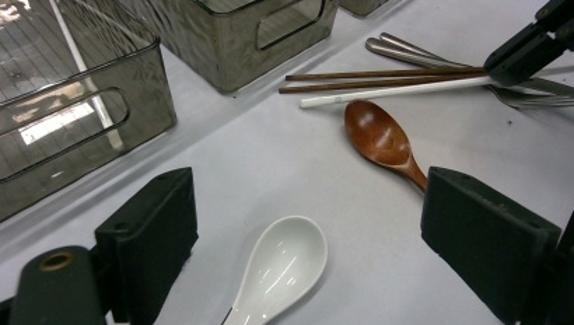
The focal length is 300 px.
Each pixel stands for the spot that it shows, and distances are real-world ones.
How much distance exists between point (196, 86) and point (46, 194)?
0.454 ft

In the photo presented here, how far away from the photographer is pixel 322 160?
0.790 ft

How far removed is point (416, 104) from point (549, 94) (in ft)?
0.442

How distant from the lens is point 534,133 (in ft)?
0.925

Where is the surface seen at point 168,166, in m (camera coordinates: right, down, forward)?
(-0.087, 0.003, 0.224)

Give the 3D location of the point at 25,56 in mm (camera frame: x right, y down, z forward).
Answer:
(-230, -93, 264)

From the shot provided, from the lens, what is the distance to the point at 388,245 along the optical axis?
0.207m

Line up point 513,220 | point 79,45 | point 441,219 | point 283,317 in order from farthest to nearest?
point 79,45 > point 283,317 > point 441,219 > point 513,220

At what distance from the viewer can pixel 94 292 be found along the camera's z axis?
0.171 ft

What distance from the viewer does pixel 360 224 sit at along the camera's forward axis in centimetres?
21.4

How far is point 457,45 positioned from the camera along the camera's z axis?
13.66 inches

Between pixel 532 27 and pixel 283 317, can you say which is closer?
pixel 283 317

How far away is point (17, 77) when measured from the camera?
250 mm

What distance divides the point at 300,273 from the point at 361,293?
43 millimetres

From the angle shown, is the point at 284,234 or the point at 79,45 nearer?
the point at 284,234

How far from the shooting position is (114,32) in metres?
0.242

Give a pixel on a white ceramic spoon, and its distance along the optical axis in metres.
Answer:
(283,268), 0.182 metres

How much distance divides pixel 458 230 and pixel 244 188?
15.9cm
